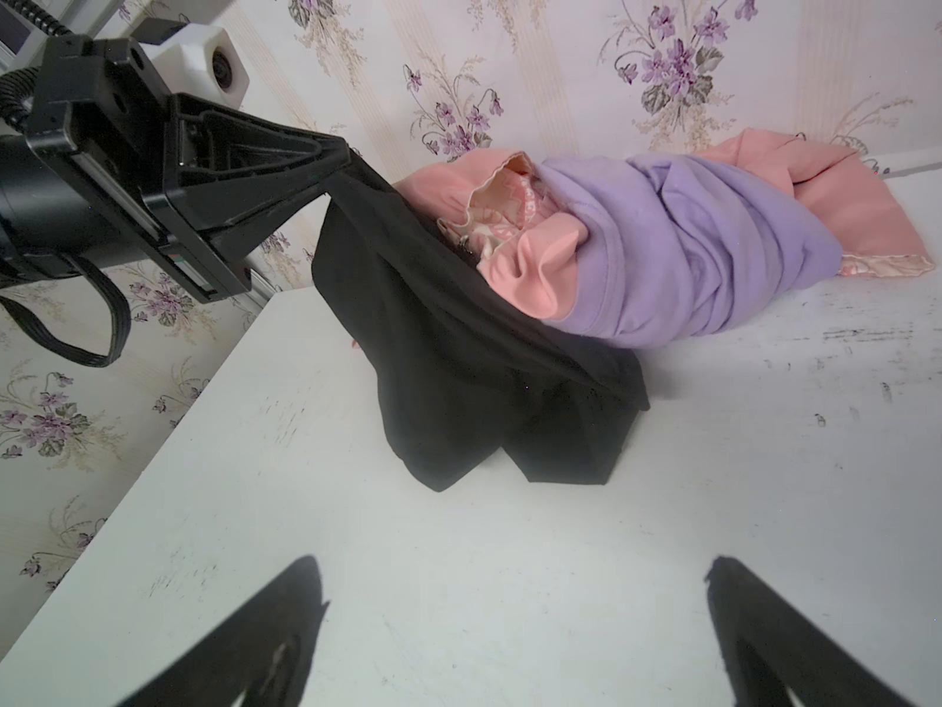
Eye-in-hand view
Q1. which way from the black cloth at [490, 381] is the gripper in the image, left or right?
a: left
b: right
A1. b

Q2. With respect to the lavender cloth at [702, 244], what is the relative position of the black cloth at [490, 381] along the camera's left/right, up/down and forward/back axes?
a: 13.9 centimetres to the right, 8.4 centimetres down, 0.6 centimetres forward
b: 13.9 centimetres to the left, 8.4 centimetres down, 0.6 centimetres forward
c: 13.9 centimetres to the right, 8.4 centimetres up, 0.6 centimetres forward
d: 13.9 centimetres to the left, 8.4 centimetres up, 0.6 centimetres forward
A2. b

